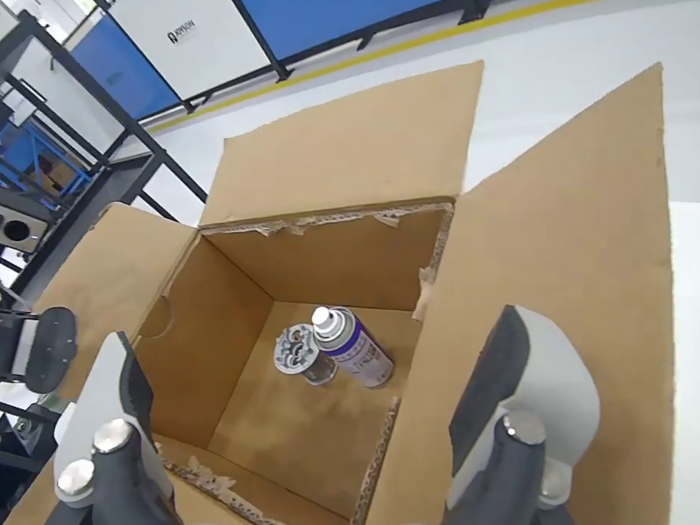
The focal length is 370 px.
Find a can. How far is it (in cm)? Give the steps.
Location: (342, 336)
Edge pixels: (332, 360), (367, 331)
Apparent size = √((367 - 332)² + (360 - 331)²) = 45 px
Physical size ≈ 4.0 cm
Depth = focal length · physical size / apparent size = 370 · 4.0 / 45 = 32.9 cm
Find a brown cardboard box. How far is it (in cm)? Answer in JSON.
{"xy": [339, 201], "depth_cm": 30.4}
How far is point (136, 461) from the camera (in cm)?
7.5
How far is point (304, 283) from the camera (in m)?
0.441
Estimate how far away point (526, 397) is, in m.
0.079
